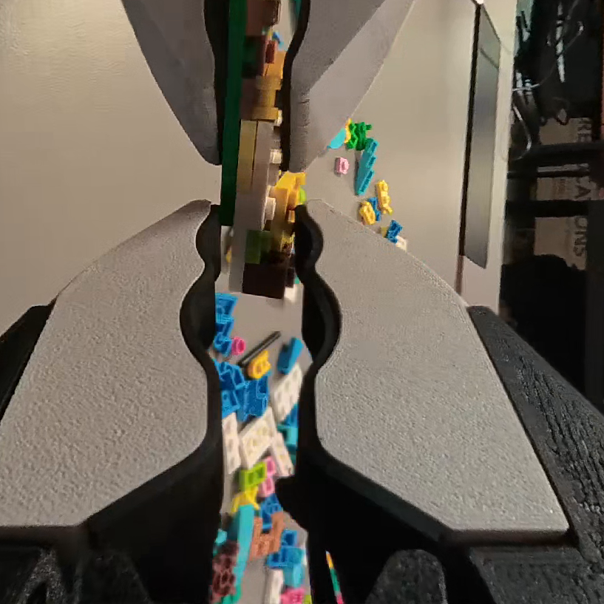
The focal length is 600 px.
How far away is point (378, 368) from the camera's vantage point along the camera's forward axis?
0.08 m

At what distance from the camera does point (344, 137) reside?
31.4 cm

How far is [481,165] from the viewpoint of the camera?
60.1cm

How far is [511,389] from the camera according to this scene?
83 mm

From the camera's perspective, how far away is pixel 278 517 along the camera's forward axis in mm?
282

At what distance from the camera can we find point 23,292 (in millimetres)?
162
